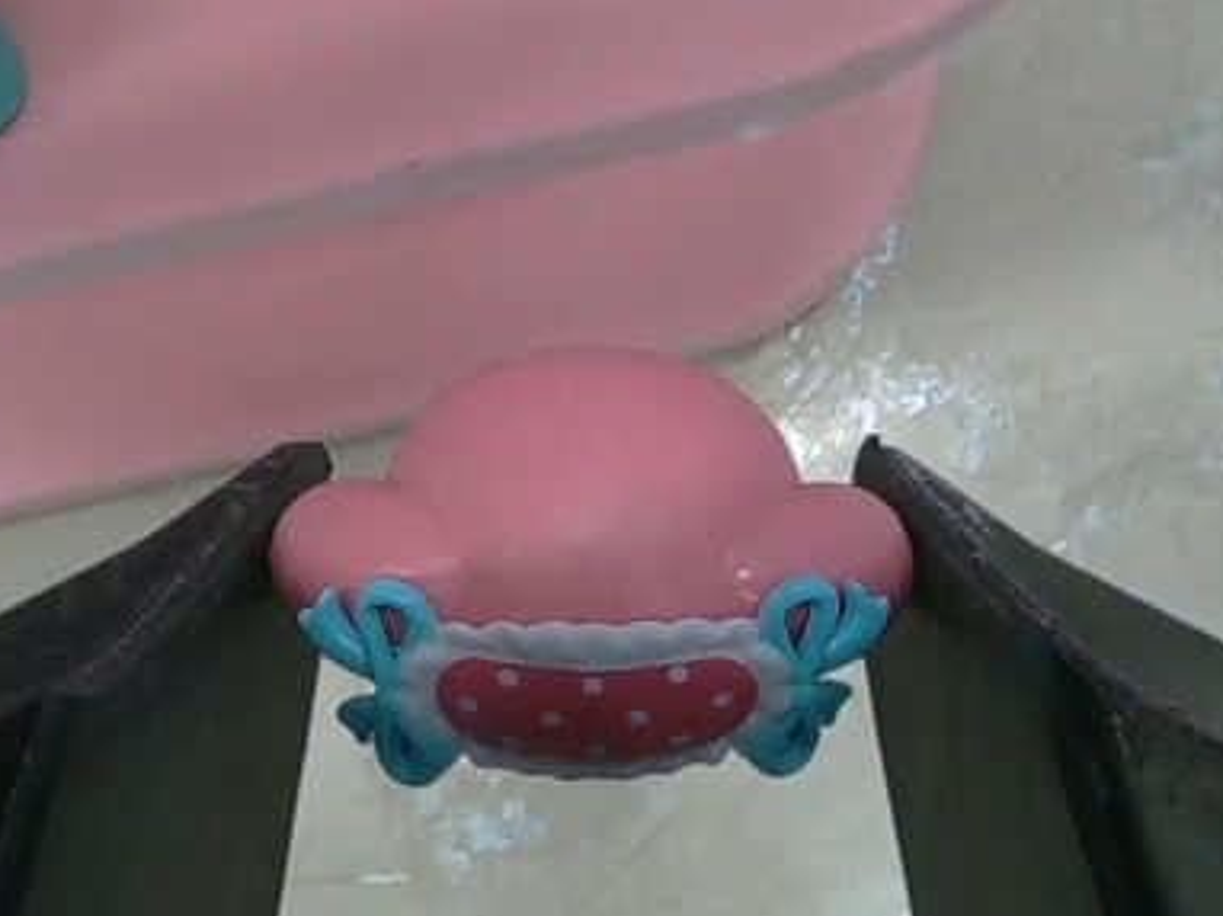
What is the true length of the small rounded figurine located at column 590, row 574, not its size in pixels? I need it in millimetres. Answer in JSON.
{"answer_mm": 59}
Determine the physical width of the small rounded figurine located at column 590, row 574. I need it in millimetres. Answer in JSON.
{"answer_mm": 40}
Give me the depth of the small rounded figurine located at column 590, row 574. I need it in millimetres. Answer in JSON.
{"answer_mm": 109}
